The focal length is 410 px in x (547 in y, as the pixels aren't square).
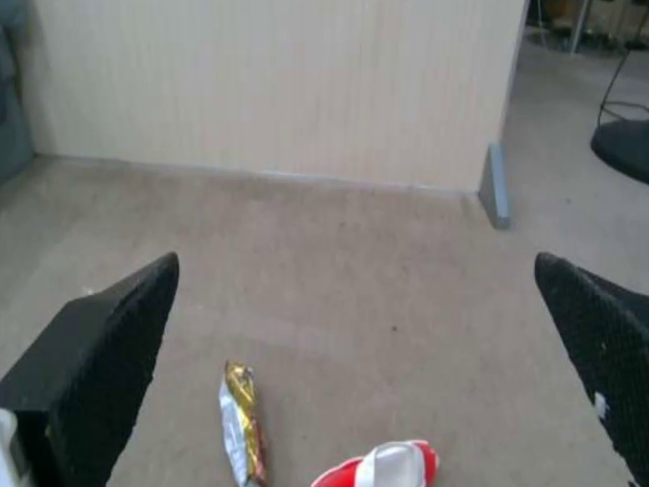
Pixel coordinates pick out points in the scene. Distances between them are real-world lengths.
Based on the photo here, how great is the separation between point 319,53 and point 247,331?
21.88 inches

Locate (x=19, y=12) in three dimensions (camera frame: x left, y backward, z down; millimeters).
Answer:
(711, -953, -404)

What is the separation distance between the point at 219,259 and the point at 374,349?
353 millimetres

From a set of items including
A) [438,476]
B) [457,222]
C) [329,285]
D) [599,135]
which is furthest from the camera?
[599,135]

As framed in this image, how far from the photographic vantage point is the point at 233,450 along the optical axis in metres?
0.516

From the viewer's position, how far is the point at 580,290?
10.1 centimetres

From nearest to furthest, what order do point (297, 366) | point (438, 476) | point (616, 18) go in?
point (438, 476) → point (297, 366) → point (616, 18)

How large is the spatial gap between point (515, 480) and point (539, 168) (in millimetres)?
929

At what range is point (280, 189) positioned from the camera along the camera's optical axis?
106.9cm

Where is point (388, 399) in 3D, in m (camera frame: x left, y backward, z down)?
(-0.094, -0.601, 0.173)

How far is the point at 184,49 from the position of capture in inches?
39.74

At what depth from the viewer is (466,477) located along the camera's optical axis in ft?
1.698

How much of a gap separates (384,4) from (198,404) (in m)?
0.746

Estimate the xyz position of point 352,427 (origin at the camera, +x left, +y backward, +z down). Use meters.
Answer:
(-0.039, -0.563, 0.192)

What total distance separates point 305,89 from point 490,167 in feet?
1.607

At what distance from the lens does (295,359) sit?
2.130 feet

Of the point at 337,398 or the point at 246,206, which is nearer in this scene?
the point at 337,398

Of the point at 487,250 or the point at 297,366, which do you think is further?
the point at 487,250

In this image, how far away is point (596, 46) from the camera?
2.704m

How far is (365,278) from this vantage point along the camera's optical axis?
0.814 meters

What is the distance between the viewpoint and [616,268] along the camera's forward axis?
34.97 inches

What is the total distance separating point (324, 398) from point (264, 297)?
0.218 metres

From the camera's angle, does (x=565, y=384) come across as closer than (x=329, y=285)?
Yes
